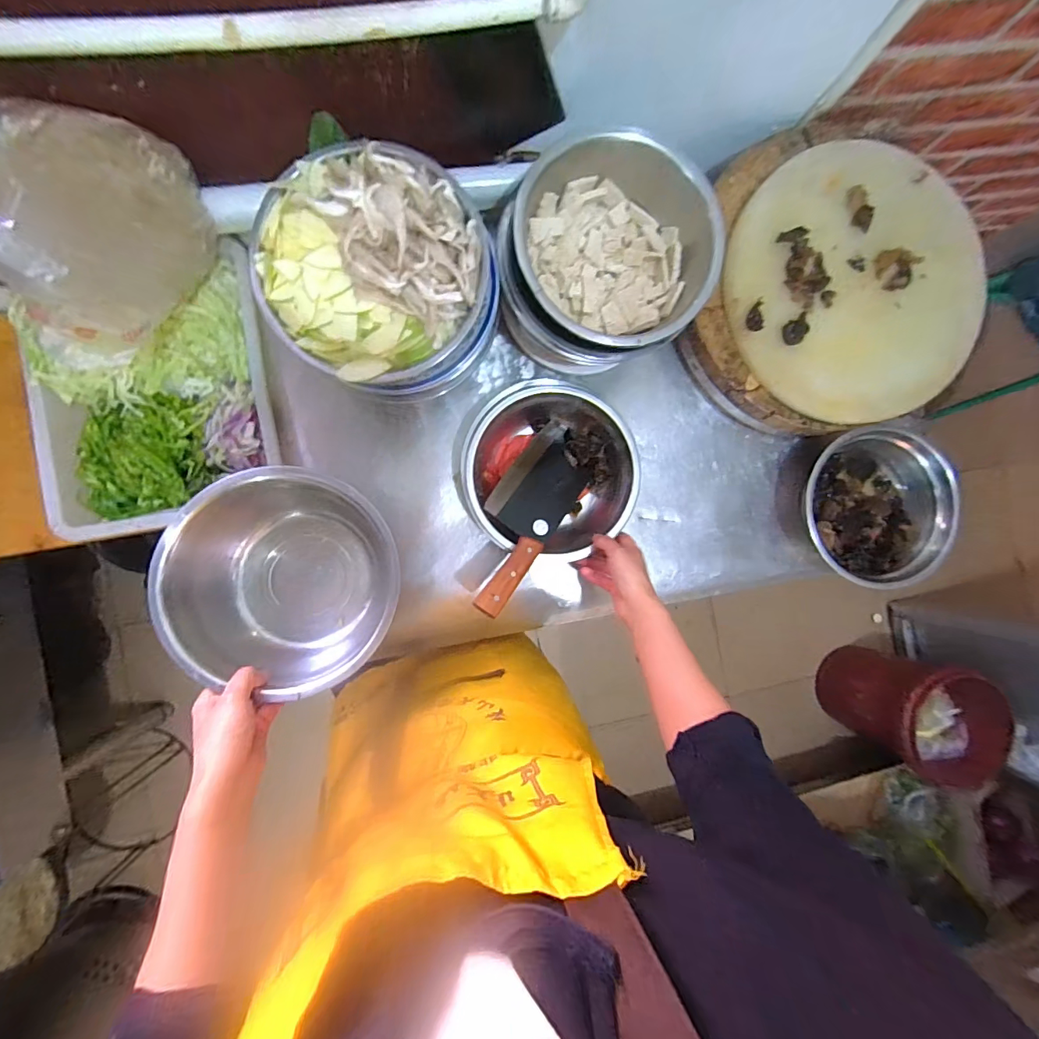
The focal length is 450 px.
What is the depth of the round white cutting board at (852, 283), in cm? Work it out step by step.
Edge pixels: (848, 139), (848, 428)
Real span ≈ 38.4 cm
Apparent span = 428 - 139 = 289 px
Depth = focal length · real span / apparent span = 450 · 38.4 / 289 = 59.8 cm
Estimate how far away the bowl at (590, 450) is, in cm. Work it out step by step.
Edge pixels: (452, 467), (640, 467)
Real span ≈ 26.4 cm
Apparent span = 640 - 452 = 188 px
Depth = focal length · real span / apparent span = 450 · 26.4 / 188 = 63.2 cm
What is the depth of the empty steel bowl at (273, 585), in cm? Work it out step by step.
Edge pixels: (147, 585), (400, 585)
Real span ≈ 28.5 cm
Apparent span = 400 - 147 = 253 px
Depth = focal length · real span / apparent span = 450 · 28.5 / 253 = 50.7 cm
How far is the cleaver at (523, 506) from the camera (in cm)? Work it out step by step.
Edge pixels: (575, 463), (473, 604)
Real span ≈ 23.1 cm
Apparent span = √((575 - 473)² + (604 - 463)²) = 174 px
Depth = focal length · real span / apparent span = 450 · 23.1 / 174 = 59.7 cm
